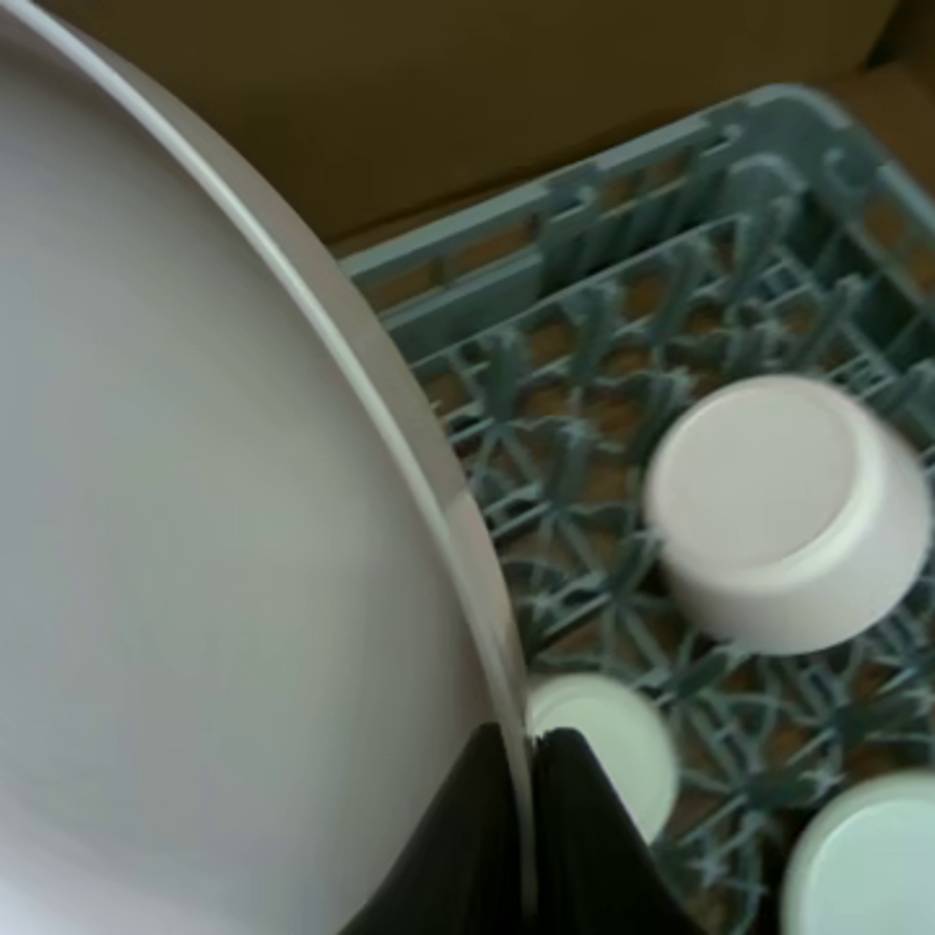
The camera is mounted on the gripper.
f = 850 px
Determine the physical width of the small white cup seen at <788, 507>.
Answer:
About 10.5 cm
